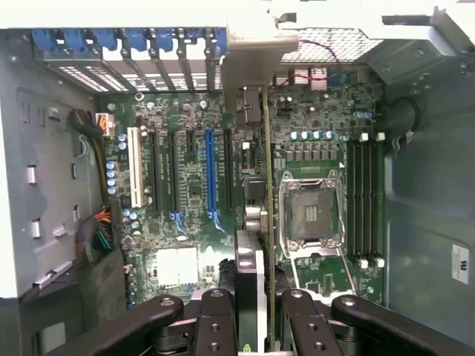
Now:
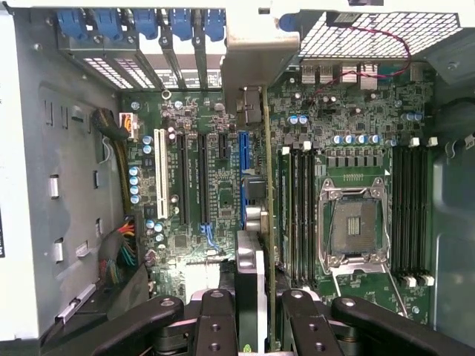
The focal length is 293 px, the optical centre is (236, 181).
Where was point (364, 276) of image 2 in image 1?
[322, 259]
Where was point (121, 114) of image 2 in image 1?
[97, 114]
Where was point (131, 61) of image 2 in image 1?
[100, 69]
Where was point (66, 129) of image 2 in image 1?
[43, 127]
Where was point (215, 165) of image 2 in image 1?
[184, 159]
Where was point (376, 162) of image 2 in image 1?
[331, 156]
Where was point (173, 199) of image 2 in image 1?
[146, 190]
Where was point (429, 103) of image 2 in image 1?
[379, 102]
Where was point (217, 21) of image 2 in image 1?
[166, 35]
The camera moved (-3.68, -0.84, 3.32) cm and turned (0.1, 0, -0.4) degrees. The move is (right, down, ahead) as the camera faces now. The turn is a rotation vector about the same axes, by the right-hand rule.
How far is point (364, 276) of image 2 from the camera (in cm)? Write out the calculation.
Match in image 1: (322, 259)
Lens distortion: small
Without the rotation = (322, 259) rotated by (-0.1, 0, 0.4) degrees = (321, 260)
Shift in x = 321 - 364 = -43 px
Pixels from centre = 321 - 236 = 85 px
Depth = (focal length · move right - pixels from centre · move ahead) / shift = (293 · (-3.68) - 85 · 3.32) / (-43) = (-1078.24 - 282.2) / (-43) = -1360.44 / (-43) = 31.6 cm
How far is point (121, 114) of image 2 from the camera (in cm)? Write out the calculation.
Match in image 1: (97, 114)
Lens distortion: small
Without the rotation = (97, 114) rotated by (-0.1, 0, 0.4) degrees = (98, 114)
Shift in x = 98 - 121 = -23 px
Pixels from centre = 98 - 236 = -138 px
Depth = (focal length · move right - pixels from centre · move ahead) / shift = (293 · (-3.68) - (-138) · 3.32) / (-23) = (-1078.24 - (-458.16)) / (-23) = -620.08 / (-23) = 27.0 cm
